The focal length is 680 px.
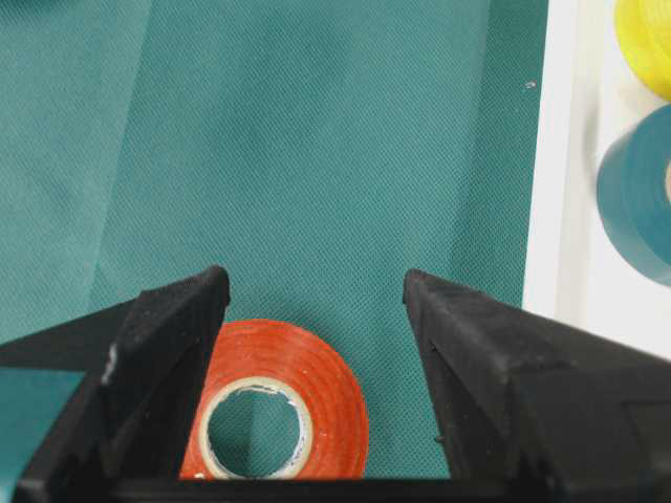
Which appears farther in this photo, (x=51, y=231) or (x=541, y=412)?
(x=51, y=231)

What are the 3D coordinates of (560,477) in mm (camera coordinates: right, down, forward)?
(28, 26, 82)

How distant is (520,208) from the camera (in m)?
0.268

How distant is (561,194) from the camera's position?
227 mm

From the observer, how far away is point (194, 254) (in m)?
0.249

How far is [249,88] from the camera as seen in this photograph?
0.265m

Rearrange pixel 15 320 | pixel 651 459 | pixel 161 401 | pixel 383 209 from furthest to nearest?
1. pixel 383 209
2. pixel 15 320
3. pixel 161 401
4. pixel 651 459

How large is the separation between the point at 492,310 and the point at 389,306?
136mm

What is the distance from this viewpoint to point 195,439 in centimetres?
22.0

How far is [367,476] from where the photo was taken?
241 millimetres

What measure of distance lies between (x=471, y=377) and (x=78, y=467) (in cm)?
6.5

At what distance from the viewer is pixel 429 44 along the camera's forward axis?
277mm

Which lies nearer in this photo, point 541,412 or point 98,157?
point 541,412

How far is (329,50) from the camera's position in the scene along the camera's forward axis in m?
0.272

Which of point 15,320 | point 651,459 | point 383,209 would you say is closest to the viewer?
point 651,459

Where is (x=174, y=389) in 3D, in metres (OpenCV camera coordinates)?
(-0.029, 0.024, 0.127)

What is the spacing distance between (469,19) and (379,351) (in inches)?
5.61

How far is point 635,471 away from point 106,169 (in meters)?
0.217

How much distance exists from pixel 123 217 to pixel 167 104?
47mm

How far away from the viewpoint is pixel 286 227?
256mm

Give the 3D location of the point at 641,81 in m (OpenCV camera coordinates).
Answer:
(0.129, -0.075, 0.283)

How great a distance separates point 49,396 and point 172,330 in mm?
37

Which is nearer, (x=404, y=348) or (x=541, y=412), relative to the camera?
(x=541, y=412)
